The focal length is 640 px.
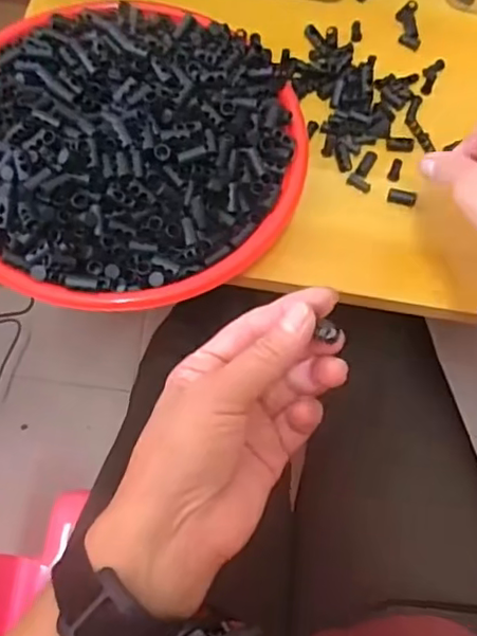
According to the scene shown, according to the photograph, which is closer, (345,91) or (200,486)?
(200,486)

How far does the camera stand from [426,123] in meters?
0.474

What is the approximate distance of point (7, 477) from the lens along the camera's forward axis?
85.9 cm

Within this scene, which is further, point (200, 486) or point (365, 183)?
point (365, 183)

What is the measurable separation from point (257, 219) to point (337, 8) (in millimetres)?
219

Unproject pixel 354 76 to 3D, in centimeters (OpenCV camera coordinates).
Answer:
(8.2, -17.2, 47.2)

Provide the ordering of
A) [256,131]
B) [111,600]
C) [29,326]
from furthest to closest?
[29,326] > [256,131] > [111,600]

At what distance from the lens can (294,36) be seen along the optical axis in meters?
0.495

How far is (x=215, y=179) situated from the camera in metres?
0.395

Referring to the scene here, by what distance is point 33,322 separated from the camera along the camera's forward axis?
895 mm

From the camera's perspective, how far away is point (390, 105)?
18.71 inches

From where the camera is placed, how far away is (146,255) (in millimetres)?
381

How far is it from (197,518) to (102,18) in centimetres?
34.7

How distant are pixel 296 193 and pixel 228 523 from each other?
0.228m

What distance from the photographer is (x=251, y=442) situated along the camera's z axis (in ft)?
1.029

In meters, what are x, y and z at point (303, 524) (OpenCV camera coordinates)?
(0.049, 0.158, 0.490)

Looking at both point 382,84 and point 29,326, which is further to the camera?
point 29,326

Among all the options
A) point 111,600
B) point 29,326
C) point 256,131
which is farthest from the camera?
point 29,326

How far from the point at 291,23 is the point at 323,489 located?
0.357m

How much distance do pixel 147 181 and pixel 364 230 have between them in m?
0.150

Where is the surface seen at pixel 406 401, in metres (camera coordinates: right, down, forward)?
(0.129, 0.064, 0.501)

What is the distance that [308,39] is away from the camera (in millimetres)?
497

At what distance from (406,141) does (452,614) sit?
12.45 inches
